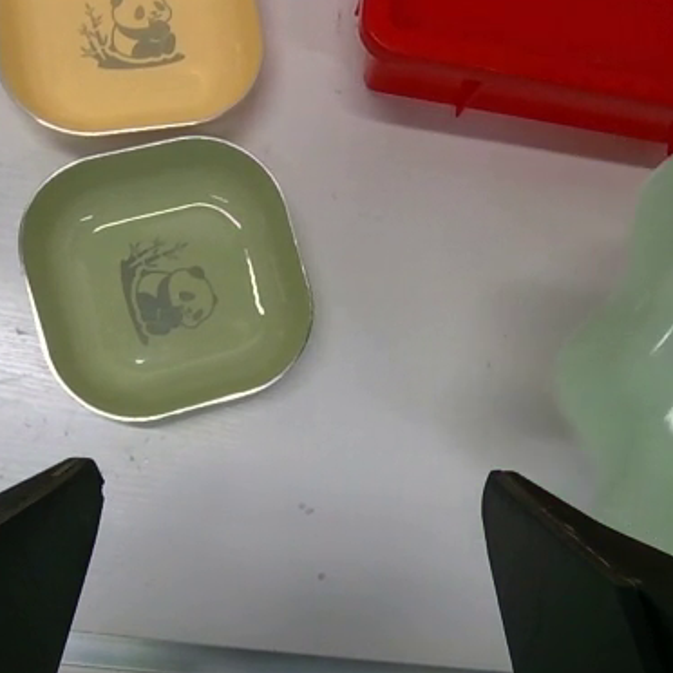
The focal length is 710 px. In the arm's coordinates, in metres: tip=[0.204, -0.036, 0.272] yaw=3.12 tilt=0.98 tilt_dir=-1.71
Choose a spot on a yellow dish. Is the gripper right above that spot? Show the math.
Yellow dish: pixel (105, 44)
Where the gripper would land: (229, 465)
Gap right in the image ≈ -0.077 m
Gap up in the image ≈ 0.240 m
Image right, in the arm's axes = (cos(yaw), sin(yaw)) = (cos(3.12), sin(3.12)) = (-1.000, 0.022)
Image up, in the arm's axes = (-sin(yaw), cos(yaw)) = (-0.022, -1.000)
Move = gap right × image right + gap up × image up = -0.077 × (-1.000, 0.022) + 0.240 × (-0.022, -1.000) = (0.072, -0.242) m
Target = tip + move = (0.204, -0.036) + (0.072, -0.242) = (0.276, -0.278) m
Length of the move = √(0.072² + (-0.242)²) = 0.252 m
Lined up (within 0.02 m)? 0.252 ≥ 0.02, so no
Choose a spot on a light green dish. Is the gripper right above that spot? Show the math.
Light green dish: pixel (165, 274)
Where the gripper would land: (229, 465)
Gap right in the image ≈ -0.038 m
Gap up in the image ≈ 0.108 m
Image right, in the arm's axes = (cos(yaw), sin(yaw)) = (cos(3.12), sin(3.12)) = (-1.000, 0.022)
Image up, in the arm's axes = (-sin(yaw), cos(yaw)) = (-0.022, -1.000)
Move = gap right × image right + gap up × image up = -0.038 × (-1.000, 0.022) + 0.108 × (-0.022, -1.000) = (0.036, -0.109) m
Target = tip + move = (0.204, -0.036) + (0.036, -0.109) = (0.240, -0.145) m
Length of the move = √(0.036² + (-0.109)²) = 0.115 m
Lined up (within 0.02 m)? 0.115 ≥ 0.02, so no
